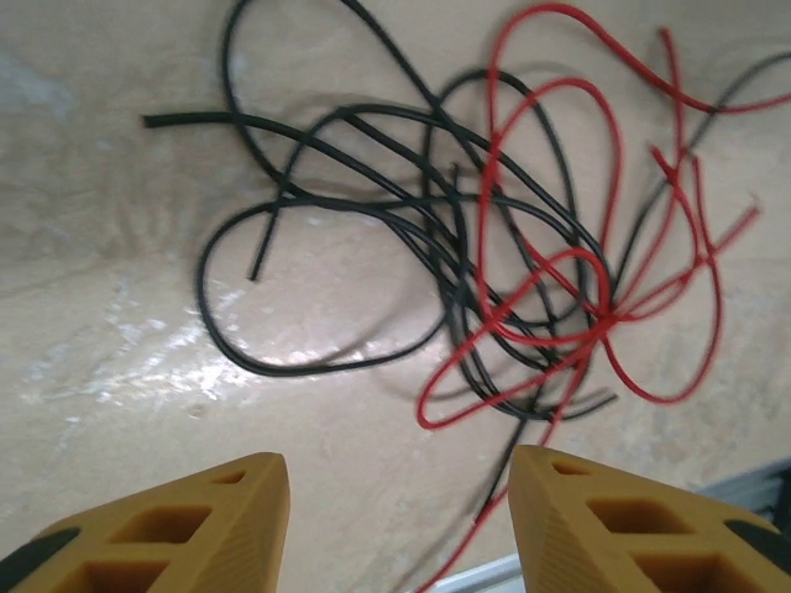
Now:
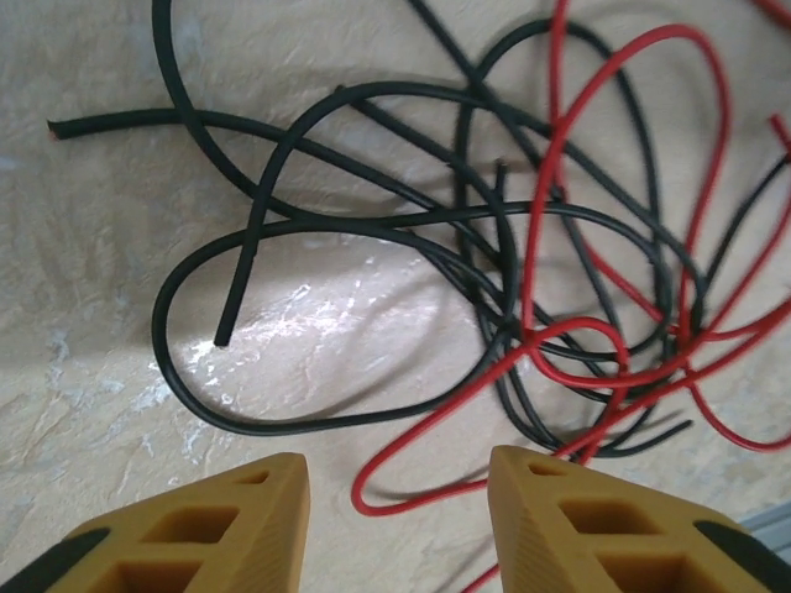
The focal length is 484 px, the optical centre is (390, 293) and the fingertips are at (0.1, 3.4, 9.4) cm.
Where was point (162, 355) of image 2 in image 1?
[198, 299]
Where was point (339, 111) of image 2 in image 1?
[339, 124]
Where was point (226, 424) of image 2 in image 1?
[243, 362]
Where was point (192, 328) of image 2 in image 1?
[221, 281]
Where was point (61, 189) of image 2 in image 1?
[139, 167]
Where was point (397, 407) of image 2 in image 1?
[376, 360]
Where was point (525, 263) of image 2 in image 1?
[477, 247]
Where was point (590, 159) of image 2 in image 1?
[520, 168]
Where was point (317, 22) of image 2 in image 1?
[326, 62]
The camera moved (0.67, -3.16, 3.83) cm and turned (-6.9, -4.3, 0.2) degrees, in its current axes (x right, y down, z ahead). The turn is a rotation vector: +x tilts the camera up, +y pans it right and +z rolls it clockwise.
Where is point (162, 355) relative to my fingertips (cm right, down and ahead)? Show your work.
Same point in image 1: (198, 299)
Lens distortion: small
With the camera's turn undone = (198, 299) rotated by (6.9, 4.3, -0.2) degrees = (238, 242)
Disparity in y = 242 - 355 = -113 px
Pixels from centre = 242 - 293 = -51 px
Depth = (focal length × move down - pixels from centre × move ahead) / disparity = (484 × (-3.16) - (-51) × 3.83) / (-113) = (-1529.44 - (-195.33)) / (-113) = -1334.11 / (-113) = 11.8 cm
Right of the camera = (x - centre x) × depth / focal length = (162 - 390) × 11.8 / 484 = -5.6 cm
Down from the camera = (y - centre y) × depth / focal length = (355 - 293) × 11.8 / 484 = 1.5 cm
Offset = (right, down, depth) - fingertips = (-5.6, 1.5, 11.8) - (0.1, 3.4, 9.4) = (-5.7, -1.9, 2.4) cm
If I closed now, would that point be between the fingertips? no
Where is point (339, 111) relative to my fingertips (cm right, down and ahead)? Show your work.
Same point in image 1: (339, 124)
Lens distortion: small
With the camera's turn undone = (339, 124) rotated by (6.9, 4.3, -0.2) degrees = (373, 57)
Disparity in y = 57 - 111 = -54 px
Pixels from centre = 57 - 293 = -236 px
Depth = (focal length × move down - pixels from centre × move ahead) / disparity = (484 × (-3.16) - (-236) × 3.83) / (-54) = (-1529.44 - (-903.88)) / (-54) = -625.56 / (-54) = 11.6 cm
Right of the camera = (x - centre x) × depth / focal length = (339 - 390) × 11.6 / 484 = -1.2 cm
Down from the camera = (y - centre y) × depth / focal length = (111 - 293) × 11.6 / 484 = -4.4 cm
Offset = (right, down, depth) - fingertips = (-1.2, -4.4, 11.6) - (0.1, 3.4, 9.4) = (-1.3, -7.8, 2.2) cm
If I closed now, would that point be between the fingertips? no
